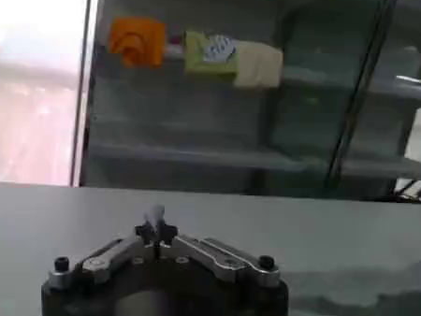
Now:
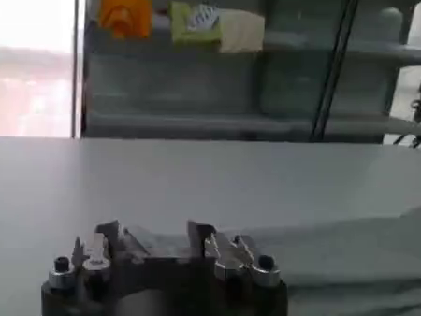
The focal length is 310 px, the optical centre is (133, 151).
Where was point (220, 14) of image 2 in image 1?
[237, 46]
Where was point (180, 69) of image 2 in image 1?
[189, 97]
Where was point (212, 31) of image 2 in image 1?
[228, 63]
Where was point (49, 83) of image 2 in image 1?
[52, 102]
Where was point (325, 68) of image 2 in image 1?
[344, 109]
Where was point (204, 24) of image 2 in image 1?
[219, 56]
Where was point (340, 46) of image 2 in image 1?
[361, 85]
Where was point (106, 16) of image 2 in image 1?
[116, 42]
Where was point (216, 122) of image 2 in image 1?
[226, 157]
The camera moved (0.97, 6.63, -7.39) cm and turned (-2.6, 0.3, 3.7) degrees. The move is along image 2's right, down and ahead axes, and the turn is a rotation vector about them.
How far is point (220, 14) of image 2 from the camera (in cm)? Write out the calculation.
Match in image 1: (237, 46)
Lens distortion: small
With the camera's turn undone = (237, 46) rotated by (2.6, -0.3, -3.7) degrees = (229, 24)
Shift in y = 24 - 14 = 10 px
Pixels from centre = 24 - 151 = -127 px
Depth = (focal length * move down - pixels from centre * move ahead) / shift = (310 * 6.63 - (-127) * (-7.39)) / 10 = (2055.3 - 938.53) / 10 = 1116.77 / 10 = 111.7 cm
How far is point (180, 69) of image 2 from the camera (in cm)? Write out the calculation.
Match in image 1: (189, 97)
Lens distortion: small
With the camera's turn undone = (189, 97) rotated by (2.6, -0.3, -3.7) degrees = (184, 79)
Shift in y = 79 - 69 = 10 px
Pixels from centre = 79 - 151 = -72 px
Depth = (focal length * move down - pixels from centre * move ahead) / shift = (310 * 6.63 - (-72) * (-7.39)) / 10 = (2055.3 - 532.08) / 10 = 1523.22 / 10 = 152.3 cm
